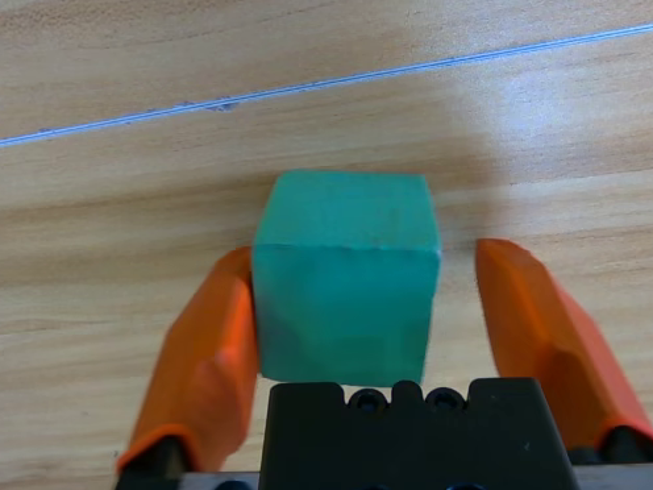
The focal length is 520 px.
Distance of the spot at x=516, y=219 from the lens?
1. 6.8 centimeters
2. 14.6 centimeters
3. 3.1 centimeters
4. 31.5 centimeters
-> 2
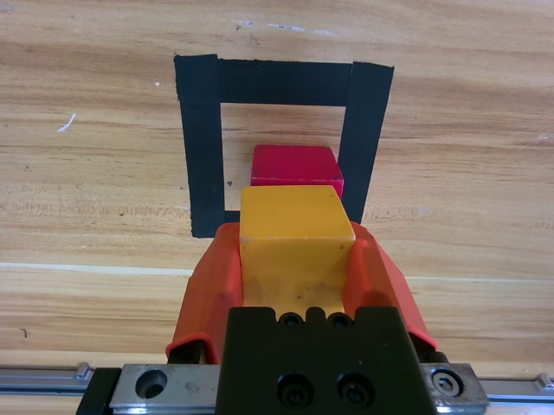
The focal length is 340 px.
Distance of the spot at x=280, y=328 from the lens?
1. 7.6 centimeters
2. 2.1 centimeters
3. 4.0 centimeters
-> 1
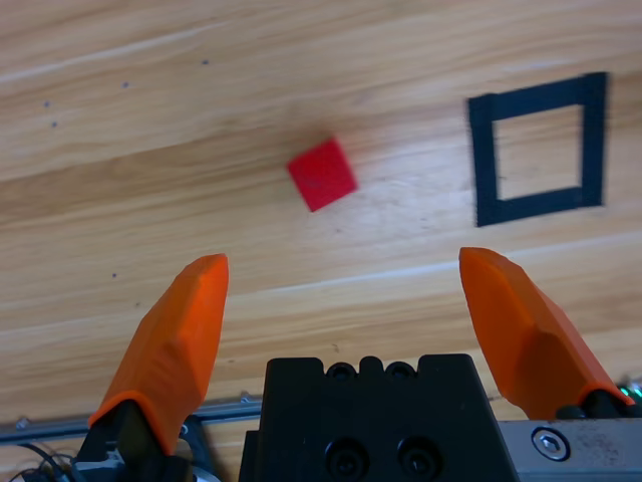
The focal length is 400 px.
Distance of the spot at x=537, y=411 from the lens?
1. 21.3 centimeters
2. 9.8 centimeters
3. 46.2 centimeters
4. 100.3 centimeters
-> 2
